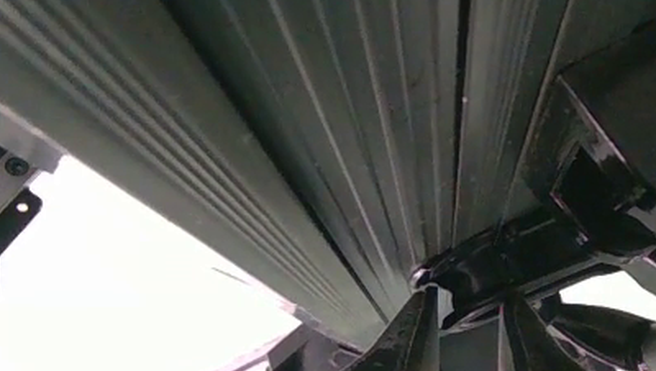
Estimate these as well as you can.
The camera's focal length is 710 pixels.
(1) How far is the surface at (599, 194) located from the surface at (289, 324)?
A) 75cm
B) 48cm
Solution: A
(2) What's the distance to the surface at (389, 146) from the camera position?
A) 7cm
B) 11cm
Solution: A
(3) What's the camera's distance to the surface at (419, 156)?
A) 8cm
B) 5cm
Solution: A
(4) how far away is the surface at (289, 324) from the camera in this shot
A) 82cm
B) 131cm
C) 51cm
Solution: A
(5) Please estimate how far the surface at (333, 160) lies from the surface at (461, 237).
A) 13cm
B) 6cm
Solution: B
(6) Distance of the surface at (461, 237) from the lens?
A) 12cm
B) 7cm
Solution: A
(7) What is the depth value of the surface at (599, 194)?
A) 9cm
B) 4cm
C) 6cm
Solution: A
